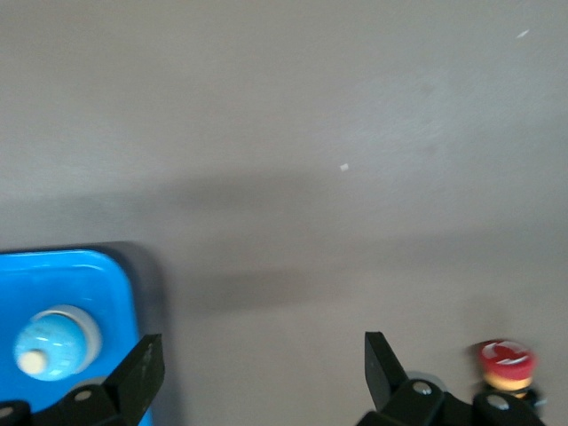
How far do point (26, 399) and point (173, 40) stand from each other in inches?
14.57

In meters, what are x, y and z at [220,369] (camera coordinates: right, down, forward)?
(-0.061, 0.145, 0.318)

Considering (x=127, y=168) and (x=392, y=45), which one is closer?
(x=392, y=45)

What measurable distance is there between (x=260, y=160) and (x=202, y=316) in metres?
0.150

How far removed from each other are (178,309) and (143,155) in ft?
0.460

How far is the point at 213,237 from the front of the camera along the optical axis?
30.0 centimetres

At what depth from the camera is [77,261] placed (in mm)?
278

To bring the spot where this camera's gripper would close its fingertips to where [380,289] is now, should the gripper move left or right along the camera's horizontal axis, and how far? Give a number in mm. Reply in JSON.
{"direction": "right", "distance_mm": 92}

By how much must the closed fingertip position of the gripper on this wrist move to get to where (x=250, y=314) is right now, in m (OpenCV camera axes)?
(-0.021, 0.030, 0.144)

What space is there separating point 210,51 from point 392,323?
27.7cm

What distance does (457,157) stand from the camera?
277 mm

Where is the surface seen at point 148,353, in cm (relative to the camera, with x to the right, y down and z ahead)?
(-5.3, 5.4, 13.3)

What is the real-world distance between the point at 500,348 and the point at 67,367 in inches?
14.57

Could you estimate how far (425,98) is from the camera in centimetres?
27.3

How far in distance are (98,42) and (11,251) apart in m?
0.206

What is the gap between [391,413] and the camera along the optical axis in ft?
0.298

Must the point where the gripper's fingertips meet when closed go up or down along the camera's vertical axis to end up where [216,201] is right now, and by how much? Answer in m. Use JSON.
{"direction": "up", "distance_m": 0.071}

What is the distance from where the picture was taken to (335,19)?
0.269m

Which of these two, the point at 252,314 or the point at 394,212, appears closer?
the point at 394,212

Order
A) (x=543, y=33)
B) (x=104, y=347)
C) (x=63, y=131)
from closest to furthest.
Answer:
(x=543, y=33), (x=63, y=131), (x=104, y=347)

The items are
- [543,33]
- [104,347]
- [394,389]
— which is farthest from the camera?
[104,347]

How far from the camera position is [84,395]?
0.102 metres

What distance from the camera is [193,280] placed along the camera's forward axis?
307 millimetres

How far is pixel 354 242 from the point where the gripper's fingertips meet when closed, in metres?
0.150

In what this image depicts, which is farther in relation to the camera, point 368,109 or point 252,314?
point 252,314

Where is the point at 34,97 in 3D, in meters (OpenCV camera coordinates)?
(-0.217, -0.101, 0.293)

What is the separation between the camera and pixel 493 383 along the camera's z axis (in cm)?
27.8
